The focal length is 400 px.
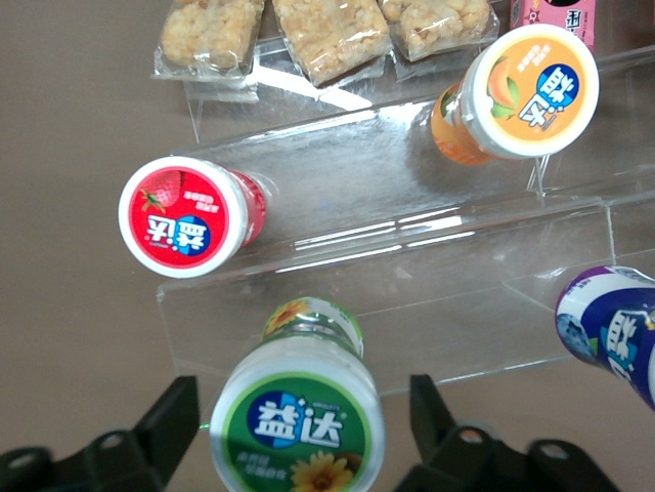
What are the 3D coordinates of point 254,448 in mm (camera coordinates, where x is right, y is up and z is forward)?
(-23, -61, 118)

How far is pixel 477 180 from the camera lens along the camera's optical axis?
33.4cm

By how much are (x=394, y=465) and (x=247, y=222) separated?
0.973 feet

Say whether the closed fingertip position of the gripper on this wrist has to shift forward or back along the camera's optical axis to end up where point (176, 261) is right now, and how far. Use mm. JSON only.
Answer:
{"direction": "forward", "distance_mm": 21}

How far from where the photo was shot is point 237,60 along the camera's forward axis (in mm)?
277

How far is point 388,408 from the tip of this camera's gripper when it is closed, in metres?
0.235

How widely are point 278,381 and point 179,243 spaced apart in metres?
0.088

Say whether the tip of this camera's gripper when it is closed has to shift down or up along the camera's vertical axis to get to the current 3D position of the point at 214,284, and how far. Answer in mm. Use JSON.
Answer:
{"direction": "up", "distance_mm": 34}

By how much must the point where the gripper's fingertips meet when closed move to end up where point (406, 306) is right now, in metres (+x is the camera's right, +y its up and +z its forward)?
(0.048, 0.022, 0.048)

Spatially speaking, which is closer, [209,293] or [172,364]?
[209,293]

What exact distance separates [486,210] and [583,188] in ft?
0.288

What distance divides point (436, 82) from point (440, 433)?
0.292 meters

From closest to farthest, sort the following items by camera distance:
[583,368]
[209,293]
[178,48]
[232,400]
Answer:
[232,400] < [209,293] < [178,48] < [583,368]

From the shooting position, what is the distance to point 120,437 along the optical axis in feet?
0.331

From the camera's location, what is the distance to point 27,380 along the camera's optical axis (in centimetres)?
36.1

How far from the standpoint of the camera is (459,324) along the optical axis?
8.02 inches

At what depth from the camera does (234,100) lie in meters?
0.330

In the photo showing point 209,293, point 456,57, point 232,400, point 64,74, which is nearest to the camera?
point 232,400

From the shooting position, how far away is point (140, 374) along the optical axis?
359 mm

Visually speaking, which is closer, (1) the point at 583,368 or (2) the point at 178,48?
(2) the point at 178,48

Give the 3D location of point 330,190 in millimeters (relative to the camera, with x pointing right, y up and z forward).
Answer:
(-2, 48, 335)

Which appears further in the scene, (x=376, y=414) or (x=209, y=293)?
(x=209, y=293)

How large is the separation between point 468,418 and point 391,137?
26.3 centimetres

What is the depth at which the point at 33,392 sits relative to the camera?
36.2 cm

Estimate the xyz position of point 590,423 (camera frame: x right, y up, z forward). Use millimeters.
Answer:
(238, -164, 361)

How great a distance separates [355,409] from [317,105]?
27.1cm

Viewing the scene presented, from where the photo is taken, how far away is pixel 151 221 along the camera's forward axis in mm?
173
